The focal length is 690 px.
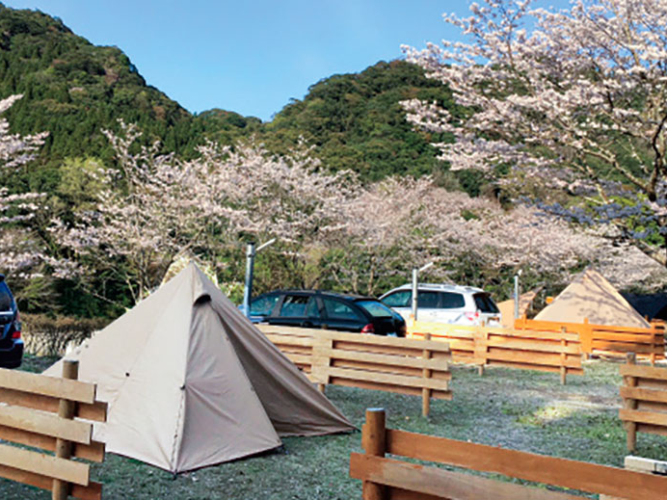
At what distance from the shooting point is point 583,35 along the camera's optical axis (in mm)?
13633

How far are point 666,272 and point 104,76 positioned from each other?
1574 inches

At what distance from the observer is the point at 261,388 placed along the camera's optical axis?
678 cm

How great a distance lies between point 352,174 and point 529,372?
58.6 ft

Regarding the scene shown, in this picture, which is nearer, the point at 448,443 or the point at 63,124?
the point at 448,443

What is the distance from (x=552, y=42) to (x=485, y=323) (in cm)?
587

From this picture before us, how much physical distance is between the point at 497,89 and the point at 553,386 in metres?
6.43

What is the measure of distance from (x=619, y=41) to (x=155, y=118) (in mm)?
35124

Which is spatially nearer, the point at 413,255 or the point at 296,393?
the point at 296,393

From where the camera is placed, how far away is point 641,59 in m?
12.9

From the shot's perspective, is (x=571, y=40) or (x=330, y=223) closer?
(x=571, y=40)

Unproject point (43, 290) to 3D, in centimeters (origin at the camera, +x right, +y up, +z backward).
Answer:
(-964, -135, -2291)

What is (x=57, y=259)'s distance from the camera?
77.3 feet

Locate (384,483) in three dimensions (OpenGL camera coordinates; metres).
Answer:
(0.23, -1.05, -3.10)

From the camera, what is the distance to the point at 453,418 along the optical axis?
8284mm

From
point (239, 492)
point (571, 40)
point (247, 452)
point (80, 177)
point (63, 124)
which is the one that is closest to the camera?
point (239, 492)

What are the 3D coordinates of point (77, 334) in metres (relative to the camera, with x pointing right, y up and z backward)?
(-5.35, -1.77, -14.39)

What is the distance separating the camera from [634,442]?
22.2 feet

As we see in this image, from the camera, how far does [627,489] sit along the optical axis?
259cm

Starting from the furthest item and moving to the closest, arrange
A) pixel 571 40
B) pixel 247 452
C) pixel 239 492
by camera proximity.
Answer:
1. pixel 571 40
2. pixel 247 452
3. pixel 239 492

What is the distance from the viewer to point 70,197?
2796 centimetres

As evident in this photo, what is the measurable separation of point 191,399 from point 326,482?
52.7 inches

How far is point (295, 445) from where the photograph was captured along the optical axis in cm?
655
